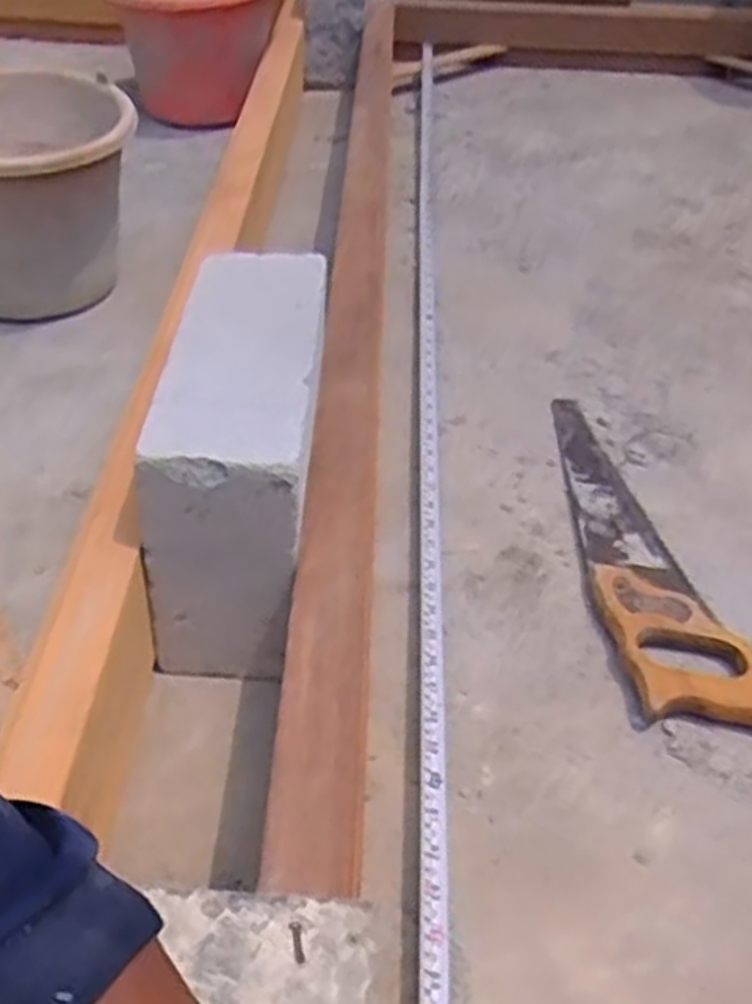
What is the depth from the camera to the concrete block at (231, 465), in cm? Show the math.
Edge pixels: (247, 252), (195, 676)
Physical size across the view ≈ 32.1 cm
Apparent size = √((247 - 195)² + (676 - 252)²) = 427 px
Focal length ≈ 970 px
Depth = focal length · physical size / apparent size = 970 · 32.1 / 427 = 72.9 cm
